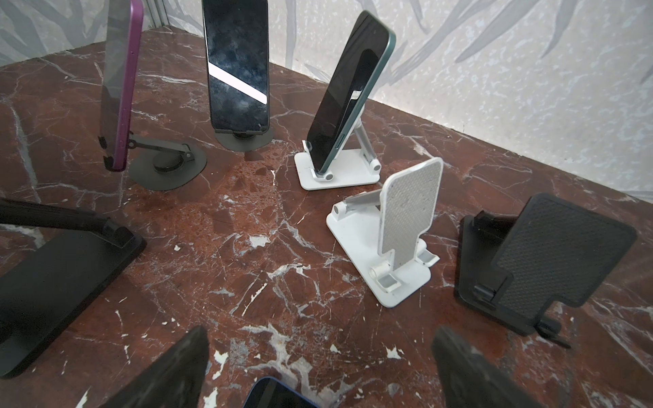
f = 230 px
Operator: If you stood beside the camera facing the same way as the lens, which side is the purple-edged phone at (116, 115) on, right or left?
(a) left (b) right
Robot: a
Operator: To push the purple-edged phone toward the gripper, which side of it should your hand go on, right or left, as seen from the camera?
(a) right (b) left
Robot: b
